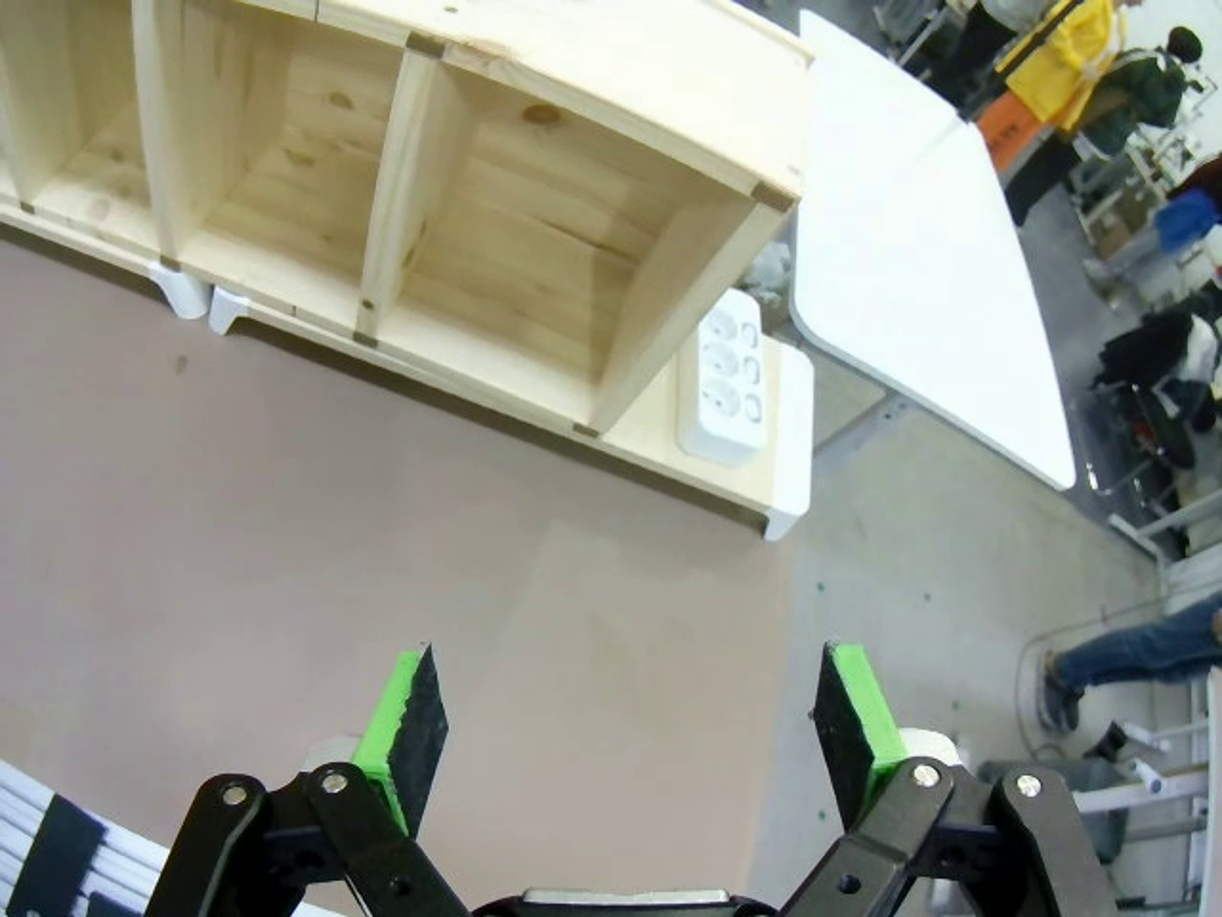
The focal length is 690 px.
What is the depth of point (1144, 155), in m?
3.368
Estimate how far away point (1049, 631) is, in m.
2.160
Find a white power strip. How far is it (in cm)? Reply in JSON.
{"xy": [722, 396], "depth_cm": 58.5}
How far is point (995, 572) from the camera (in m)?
2.159
